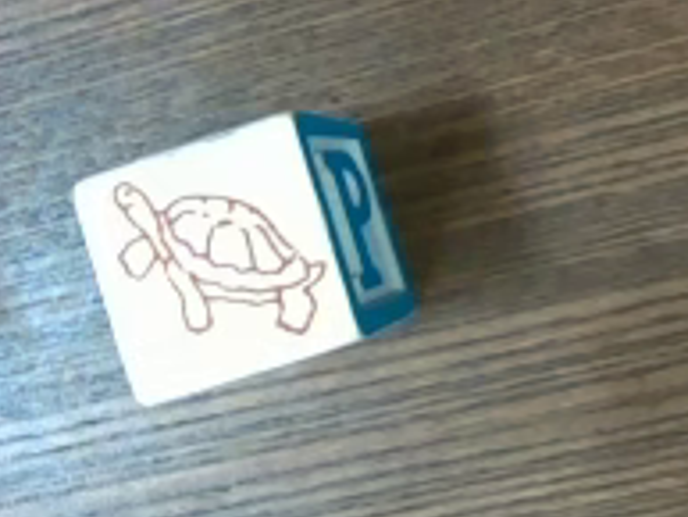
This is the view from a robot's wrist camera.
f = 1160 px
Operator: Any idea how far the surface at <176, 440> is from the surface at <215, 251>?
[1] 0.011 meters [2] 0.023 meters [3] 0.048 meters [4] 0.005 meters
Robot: 3
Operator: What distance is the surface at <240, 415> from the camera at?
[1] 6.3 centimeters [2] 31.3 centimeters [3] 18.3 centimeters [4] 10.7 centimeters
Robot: 3
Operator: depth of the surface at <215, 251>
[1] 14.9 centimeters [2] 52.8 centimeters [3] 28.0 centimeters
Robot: 1
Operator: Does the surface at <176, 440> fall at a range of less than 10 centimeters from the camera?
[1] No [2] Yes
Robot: 1
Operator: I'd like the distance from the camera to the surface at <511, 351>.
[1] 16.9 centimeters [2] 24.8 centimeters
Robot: 1
